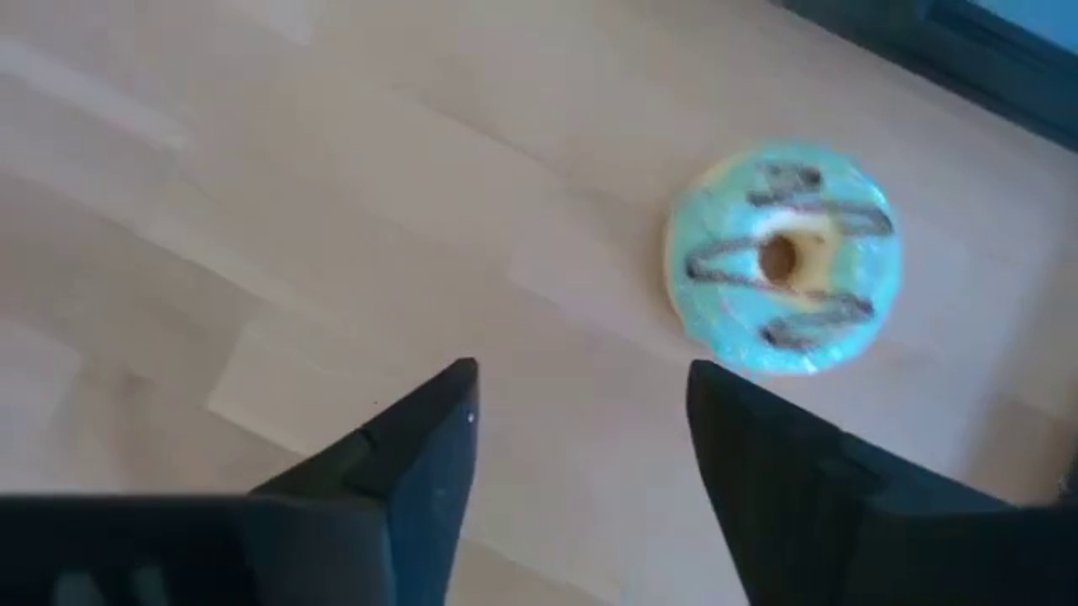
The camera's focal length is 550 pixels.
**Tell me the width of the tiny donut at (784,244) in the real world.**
~3.0 in

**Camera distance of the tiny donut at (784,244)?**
~7.3 in

